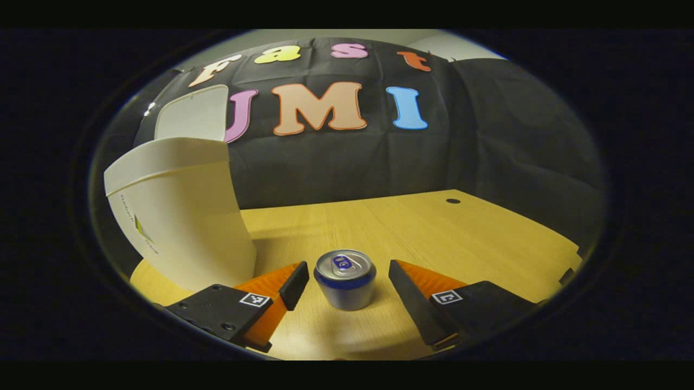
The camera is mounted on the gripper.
### What's the additional depth of the spot at column 398, row 123 compared with the wooden desktop at pixel column 434, row 232? Answer in metres. Answer in JSON.
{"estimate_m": 0.232}

### Would you say the spot at column 285, row 105 sits under 1.3 m away from the camera? Answer in JSON.
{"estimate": true}

### Is the distance from the camera to the spot at column 400, row 78 smaller than the distance from the camera to the spot at column 456, row 161? Answer in JSON.
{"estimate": true}

### So how far away from us is the spot at column 425, row 110 in this picture? Answer in metres. Answer in JSON.
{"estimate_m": 0.599}

### depth from camera for the spot at column 428, row 136
Answer in metres. Answer in JSON.
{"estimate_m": 0.646}

